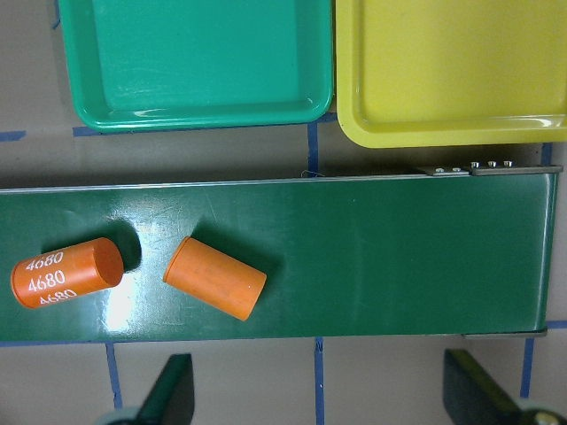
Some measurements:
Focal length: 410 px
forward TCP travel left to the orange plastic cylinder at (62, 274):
197 mm
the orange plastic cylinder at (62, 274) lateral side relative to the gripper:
Left
